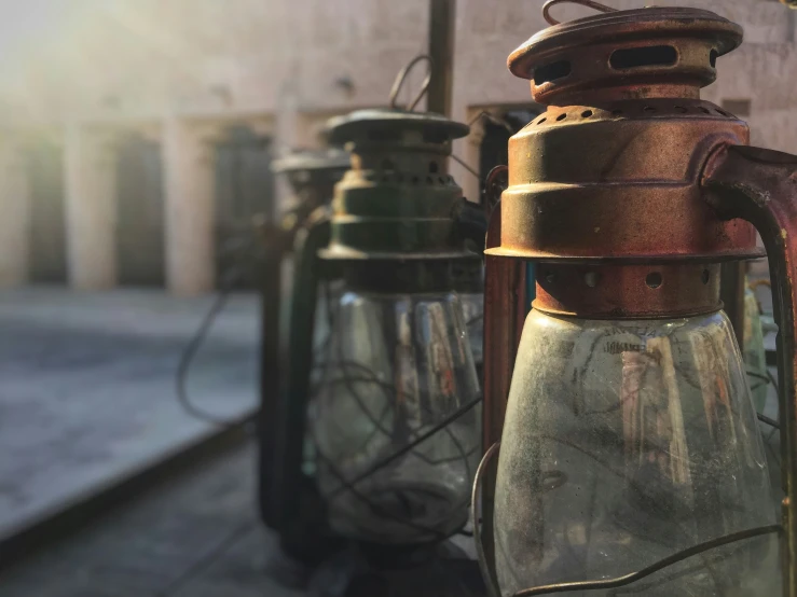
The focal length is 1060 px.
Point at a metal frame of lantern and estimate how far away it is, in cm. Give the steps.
Location: (378, 254)
Edge pixels: (283, 543), (425, 56)
Size in pixels = √((425 - 283)² + (543 - 56)²) = 507 px
Actual size ≈ 23.9 cm
Depth = focal length × actual size / size in pixels = 1060 × 23.9 / 507 = 50.0 cm
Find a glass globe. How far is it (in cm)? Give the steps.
Location: (632, 459)
Edge pixels: (535, 310), (712, 595)
Size in pixels = √((712 - 535)² + (595 - 310)²) = 335 px
Actual size ≈ 12.0 cm
Depth = focal length × actual size / size in pixels = 1060 × 12.0 / 335 = 38.0 cm
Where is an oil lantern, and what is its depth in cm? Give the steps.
Location: (382, 347)
Edge pixels: (362, 541), (404, 111)
Size in pixels = √((404 - 362)² + (541 - 111)²) = 432 px
Actual size ≈ 21.0 cm
Depth = focal length × actual size / size in pixels = 1060 × 21.0 / 432 = 51.5 cm
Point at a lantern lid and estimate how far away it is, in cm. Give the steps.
Location: (626, 55)
Edge pixels: (509, 68), (740, 40)
Size in pixels = √((740 - 509)² + (68 - 40)²) = 233 px
Actual size ≈ 8.0 cm
Depth = focal length × actual size / size in pixels = 1060 × 8.0 / 233 = 36.4 cm
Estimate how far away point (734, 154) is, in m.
0.356
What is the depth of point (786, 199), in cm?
34.6
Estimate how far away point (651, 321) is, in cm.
37.5
